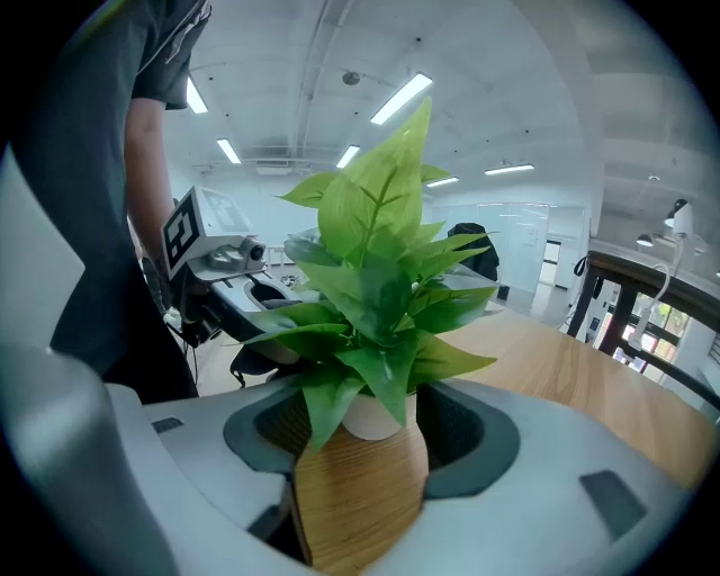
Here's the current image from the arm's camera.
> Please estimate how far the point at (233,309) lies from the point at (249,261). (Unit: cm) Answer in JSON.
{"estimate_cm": 6.8}
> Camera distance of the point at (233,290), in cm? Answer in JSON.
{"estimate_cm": 13.1}
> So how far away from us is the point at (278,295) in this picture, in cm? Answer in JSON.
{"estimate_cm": 19.2}
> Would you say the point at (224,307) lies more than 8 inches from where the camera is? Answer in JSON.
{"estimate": false}
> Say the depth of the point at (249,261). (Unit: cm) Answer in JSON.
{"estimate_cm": 16.4}
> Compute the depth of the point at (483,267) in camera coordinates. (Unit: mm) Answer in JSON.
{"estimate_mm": 1424}
